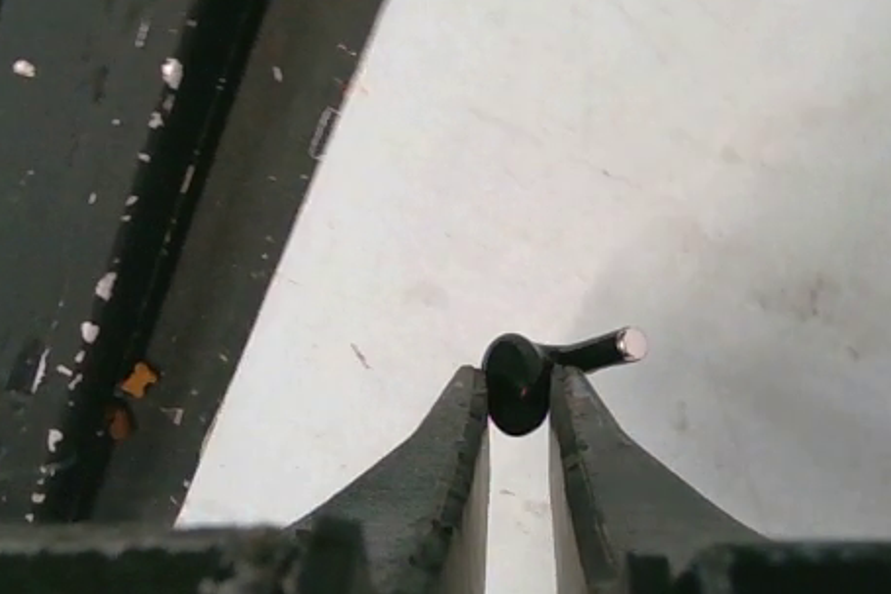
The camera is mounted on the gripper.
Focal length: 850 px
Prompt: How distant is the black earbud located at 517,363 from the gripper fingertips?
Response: It measures 0.005 meters.

